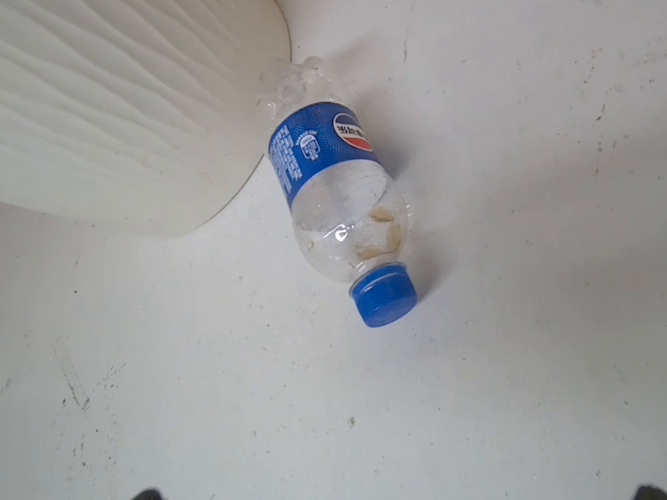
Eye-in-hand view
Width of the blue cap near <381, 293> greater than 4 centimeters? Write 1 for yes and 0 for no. 0
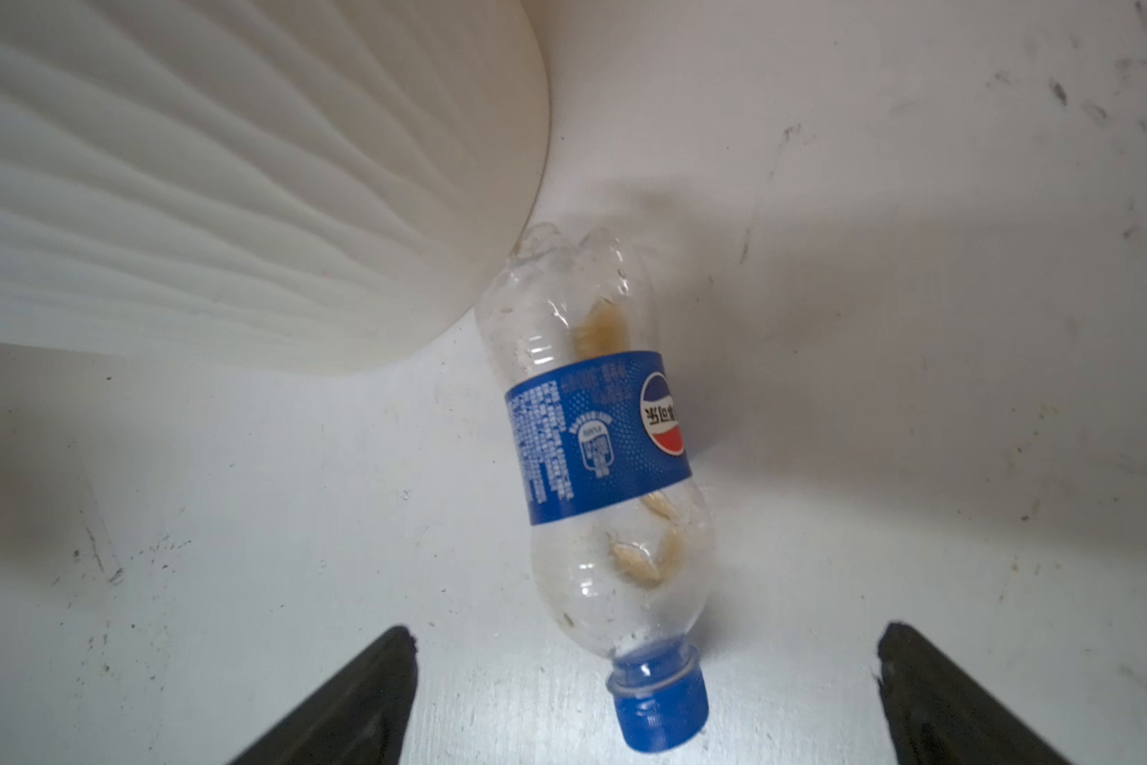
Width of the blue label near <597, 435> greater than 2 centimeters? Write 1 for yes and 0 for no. 1
